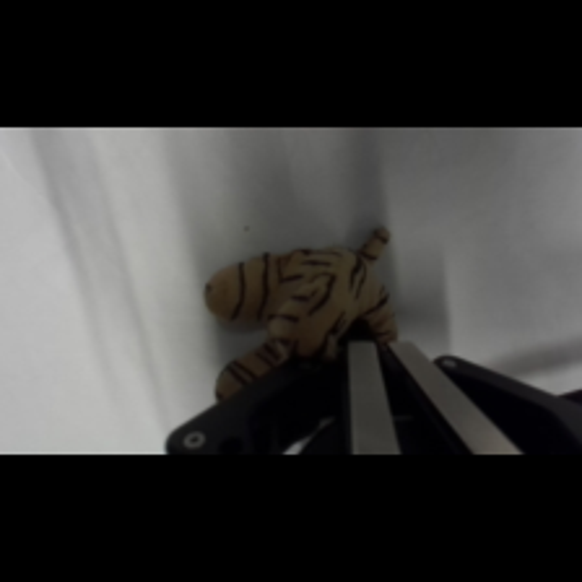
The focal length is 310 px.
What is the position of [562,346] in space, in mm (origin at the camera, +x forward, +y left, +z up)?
(181, -156, -30)

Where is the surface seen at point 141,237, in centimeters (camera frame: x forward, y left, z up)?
(16.8, 8.1, 3.1)

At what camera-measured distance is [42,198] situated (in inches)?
6.49

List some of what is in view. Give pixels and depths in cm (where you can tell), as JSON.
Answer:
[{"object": "white table", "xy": [105, 261], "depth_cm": 17.0}, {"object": "tiger", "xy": [305, 302]}]

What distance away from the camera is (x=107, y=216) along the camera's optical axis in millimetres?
167

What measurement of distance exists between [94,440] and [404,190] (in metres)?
0.23

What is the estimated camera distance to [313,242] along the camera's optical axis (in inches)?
6.71

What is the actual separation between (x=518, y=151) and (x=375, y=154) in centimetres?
7.6

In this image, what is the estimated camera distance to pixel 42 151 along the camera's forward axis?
0.16 m

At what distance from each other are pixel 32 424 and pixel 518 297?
28.7 centimetres

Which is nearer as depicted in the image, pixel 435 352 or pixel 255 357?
pixel 255 357

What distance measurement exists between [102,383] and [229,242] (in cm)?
10.9

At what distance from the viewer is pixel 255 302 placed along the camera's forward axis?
5.91 inches

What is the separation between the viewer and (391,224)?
17.0 cm

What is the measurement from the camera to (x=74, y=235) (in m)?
0.17

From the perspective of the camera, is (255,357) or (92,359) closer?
(255,357)

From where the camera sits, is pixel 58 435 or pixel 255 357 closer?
pixel 255 357

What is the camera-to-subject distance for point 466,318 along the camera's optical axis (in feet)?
0.58
